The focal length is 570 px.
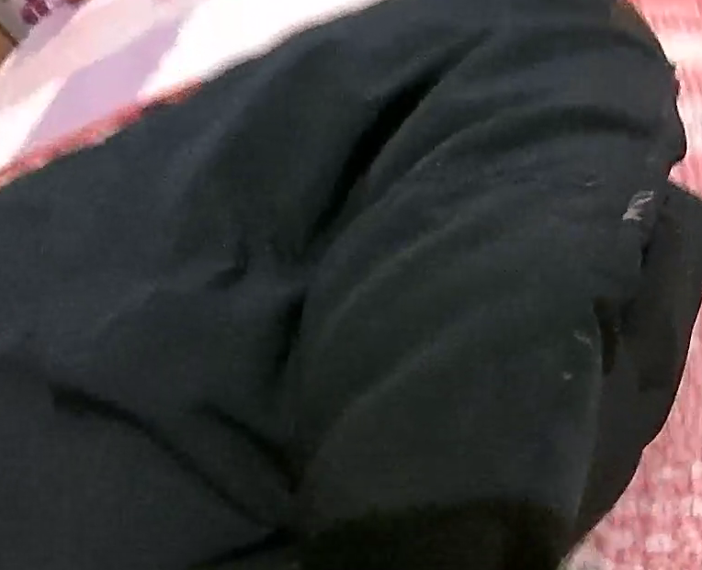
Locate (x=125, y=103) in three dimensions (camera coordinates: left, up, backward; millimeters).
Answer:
(260, 216, -594)

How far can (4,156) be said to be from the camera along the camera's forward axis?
2.514ft

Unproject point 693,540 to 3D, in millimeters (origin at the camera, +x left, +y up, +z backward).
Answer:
(-114, -82, -148)

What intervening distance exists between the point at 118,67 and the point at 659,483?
0.779m

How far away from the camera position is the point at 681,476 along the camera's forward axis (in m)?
0.163

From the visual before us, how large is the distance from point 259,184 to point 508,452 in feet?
0.421

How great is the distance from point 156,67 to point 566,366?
2.106ft

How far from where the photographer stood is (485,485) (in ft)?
0.328

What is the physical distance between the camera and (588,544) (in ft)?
0.537

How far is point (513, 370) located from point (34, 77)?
3.956 ft

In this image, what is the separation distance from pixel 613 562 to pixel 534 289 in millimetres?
109

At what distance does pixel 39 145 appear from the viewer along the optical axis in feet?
2.251

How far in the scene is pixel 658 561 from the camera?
150 millimetres

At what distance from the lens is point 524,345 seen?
112 millimetres

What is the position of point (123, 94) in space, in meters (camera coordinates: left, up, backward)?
(0.274, 0.237, -0.618)

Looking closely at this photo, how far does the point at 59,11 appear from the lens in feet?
4.459

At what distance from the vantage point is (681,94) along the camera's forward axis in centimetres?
26.0
